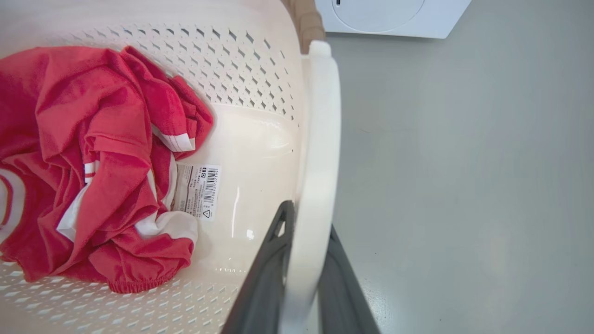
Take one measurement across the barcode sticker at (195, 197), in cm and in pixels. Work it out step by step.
Real size ≈ 4.9 cm
Endpoints: (193, 215), (199, 165)
Size in the image = √((199 − 193)² + (215 − 165)²) = 50 px
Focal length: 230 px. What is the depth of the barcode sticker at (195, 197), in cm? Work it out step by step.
Distance from the camera = focal length × real size ÷ size in the image = 230 × 4.9 ÷ 50 = 22.5 cm
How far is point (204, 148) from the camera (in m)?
0.231
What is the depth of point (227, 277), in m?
0.205
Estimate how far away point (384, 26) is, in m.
0.218
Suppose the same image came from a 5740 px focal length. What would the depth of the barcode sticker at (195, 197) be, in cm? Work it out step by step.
Distance from the camera = focal length × real size ÷ size in the image = 5740 × 4.9 ÷ 50 = 562.5 cm
